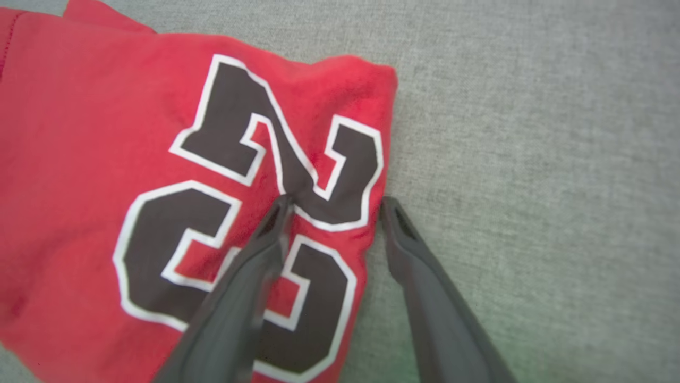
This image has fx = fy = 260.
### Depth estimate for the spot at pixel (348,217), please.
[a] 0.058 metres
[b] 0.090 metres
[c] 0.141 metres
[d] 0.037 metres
[b]

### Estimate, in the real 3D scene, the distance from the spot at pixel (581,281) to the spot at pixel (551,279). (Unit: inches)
0.4 inches.

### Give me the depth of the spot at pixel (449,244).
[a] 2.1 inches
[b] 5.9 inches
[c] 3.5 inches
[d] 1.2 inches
[c]

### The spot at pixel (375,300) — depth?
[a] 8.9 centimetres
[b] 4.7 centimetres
[a]

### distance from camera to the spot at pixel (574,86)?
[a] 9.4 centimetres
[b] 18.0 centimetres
[a]

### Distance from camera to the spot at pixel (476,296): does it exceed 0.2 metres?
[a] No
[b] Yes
[a]

